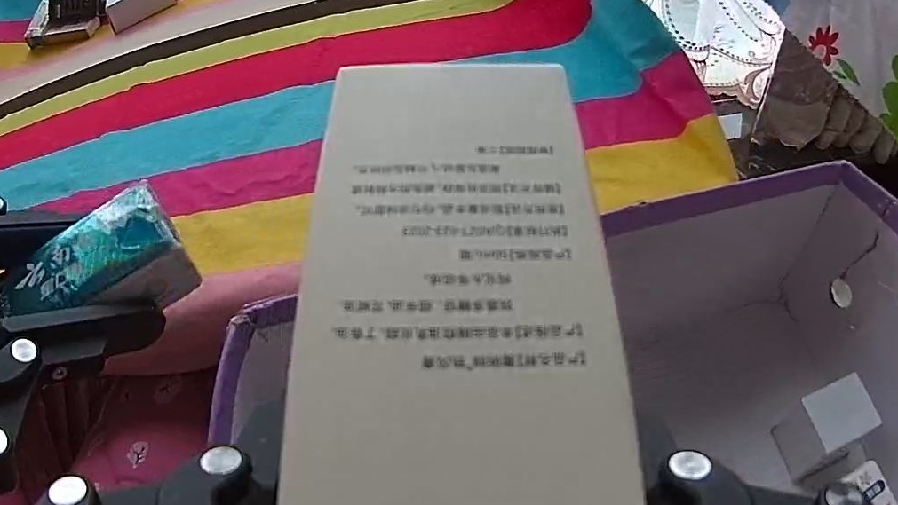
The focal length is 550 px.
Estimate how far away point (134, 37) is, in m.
0.492
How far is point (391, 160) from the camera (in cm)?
10.4
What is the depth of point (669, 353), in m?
0.287
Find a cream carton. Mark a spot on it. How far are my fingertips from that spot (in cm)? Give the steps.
Where the fingertips would meet: at (458, 372), depth ~ 12.9 cm
Cream carton: at (460, 320), depth ~ 8.5 cm
Forward = object depth - fingertip depth = 8.5 - 12.9 = -4.4 cm
Right of the fingertips ~ 0.0 cm
Down from the fingertips ~ -2.1 cm
Total distance = sqrt(forward**2 + right**2 + down**2) = sqrt((-4.4)**2 + 0.0**2 + (-2.1)**2) = 4.9 cm
